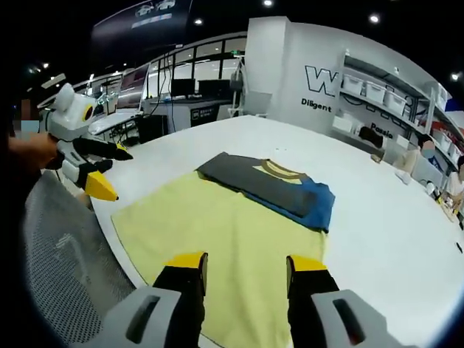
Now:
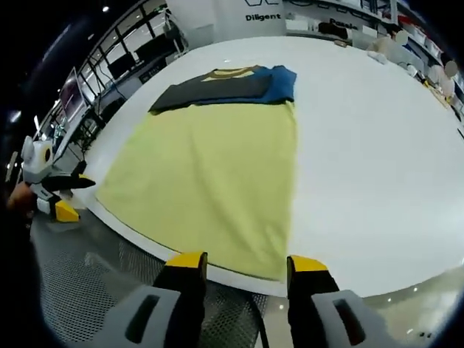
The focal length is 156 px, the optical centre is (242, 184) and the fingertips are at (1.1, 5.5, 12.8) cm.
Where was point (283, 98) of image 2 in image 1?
[320, 228]
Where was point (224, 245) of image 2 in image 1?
[236, 335]
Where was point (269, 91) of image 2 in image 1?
[311, 213]
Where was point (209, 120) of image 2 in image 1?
[252, 222]
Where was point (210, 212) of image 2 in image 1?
[233, 306]
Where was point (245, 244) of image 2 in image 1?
[255, 338]
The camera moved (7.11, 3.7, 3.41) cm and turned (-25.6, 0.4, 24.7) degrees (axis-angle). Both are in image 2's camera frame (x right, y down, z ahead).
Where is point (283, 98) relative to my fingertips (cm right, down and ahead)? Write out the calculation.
Same point in image 1: (320, 228)
Lens distortion: too large to triangulate
Estimated depth ≈ 21.5 cm
Right of the camera ≈ 6.6 cm
Down from the camera ≈ -13.7 cm
From the fingertips = (right, down, depth) − fingertips = (6.6, -13.7, 21.5) − (1.1, 5.5, 12.8) = (5.5, -19.2, 8.7) cm
Between the fingers? no
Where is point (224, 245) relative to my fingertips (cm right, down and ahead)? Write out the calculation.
Same point in image 1: (236, 335)
Lens distortion: too large to triangulate
Estimated depth ≈ 14.2 cm
Right of the camera ≈ -1.7 cm
Down from the camera ≈ 5.9 cm
From the fingertips = (right, down, depth) − fingertips = (-1.7, 5.9, 14.2) − (1.1, 5.5, 12.8) = (-2.8, 0.4, 1.4) cm
Between the fingers? maybe
